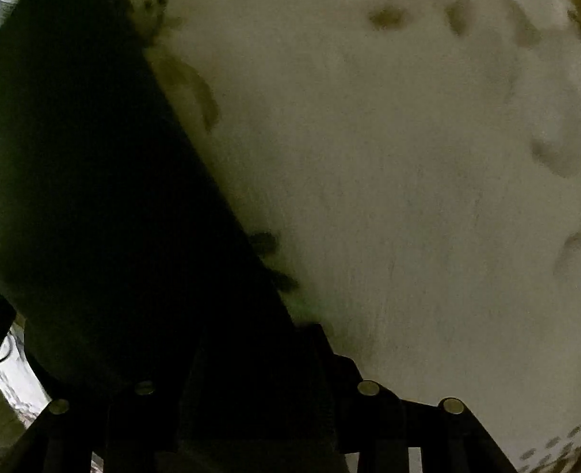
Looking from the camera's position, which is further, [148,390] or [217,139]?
[217,139]

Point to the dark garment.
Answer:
(90,180)

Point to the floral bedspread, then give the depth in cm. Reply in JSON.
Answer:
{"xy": [424, 171], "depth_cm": 11.0}

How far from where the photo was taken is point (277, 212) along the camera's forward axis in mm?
131

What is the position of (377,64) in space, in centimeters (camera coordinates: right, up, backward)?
(3.8, 7.2, -10.5)

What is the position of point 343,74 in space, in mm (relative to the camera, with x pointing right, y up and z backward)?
(24, 68, -110)

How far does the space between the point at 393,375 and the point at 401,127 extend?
4.62 inches

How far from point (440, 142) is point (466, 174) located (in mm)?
17

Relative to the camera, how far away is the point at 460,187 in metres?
0.107

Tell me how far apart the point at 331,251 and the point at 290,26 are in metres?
0.105

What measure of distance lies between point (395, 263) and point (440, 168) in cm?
4.5

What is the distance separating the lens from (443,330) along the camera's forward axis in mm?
120

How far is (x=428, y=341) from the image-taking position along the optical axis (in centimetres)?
12.4

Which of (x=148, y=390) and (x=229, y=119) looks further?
(x=229, y=119)

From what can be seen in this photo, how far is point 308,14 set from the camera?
0.106 m

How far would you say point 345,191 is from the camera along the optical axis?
12.2 centimetres

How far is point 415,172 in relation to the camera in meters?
0.111

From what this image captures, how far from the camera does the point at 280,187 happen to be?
129 mm

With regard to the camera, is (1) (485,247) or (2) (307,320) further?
(2) (307,320)
